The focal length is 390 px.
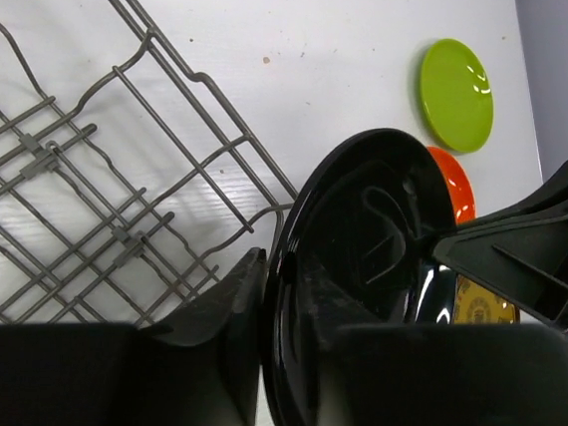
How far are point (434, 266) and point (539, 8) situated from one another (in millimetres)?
684

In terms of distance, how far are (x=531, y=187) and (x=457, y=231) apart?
0.496 meters

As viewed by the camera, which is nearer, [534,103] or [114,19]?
[114,19]

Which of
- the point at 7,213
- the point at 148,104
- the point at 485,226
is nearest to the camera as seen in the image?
the point at 485,226

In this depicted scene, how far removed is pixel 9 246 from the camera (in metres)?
0.255

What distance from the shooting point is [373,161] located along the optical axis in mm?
173

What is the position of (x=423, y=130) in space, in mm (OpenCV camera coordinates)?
(174, -103, 480)

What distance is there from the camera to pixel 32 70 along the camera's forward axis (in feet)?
0.891

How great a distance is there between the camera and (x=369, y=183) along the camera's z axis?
17.8 centimetres

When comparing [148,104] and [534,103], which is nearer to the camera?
[148,104]

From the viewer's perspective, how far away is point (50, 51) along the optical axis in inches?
10.96

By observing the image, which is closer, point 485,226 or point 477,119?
point 485,226

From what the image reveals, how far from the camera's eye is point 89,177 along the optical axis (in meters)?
0.283

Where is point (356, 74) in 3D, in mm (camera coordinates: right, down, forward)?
(80, -153, 429)

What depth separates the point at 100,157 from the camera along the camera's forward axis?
11.36 inches

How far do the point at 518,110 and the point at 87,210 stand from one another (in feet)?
2.065

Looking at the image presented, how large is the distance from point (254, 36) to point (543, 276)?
1.008ft

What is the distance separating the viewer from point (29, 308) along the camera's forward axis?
0.844 ft

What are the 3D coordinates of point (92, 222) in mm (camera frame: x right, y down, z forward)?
(-136, 7, 281)

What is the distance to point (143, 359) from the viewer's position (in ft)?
0.134

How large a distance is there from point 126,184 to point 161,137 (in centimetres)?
4.8

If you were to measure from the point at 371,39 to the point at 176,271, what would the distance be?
33.8cm

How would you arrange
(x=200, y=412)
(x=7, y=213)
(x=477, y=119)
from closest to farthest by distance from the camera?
1. (x=200, y=412)
2. (x=7, y=213)
3. (x=477, y=119)
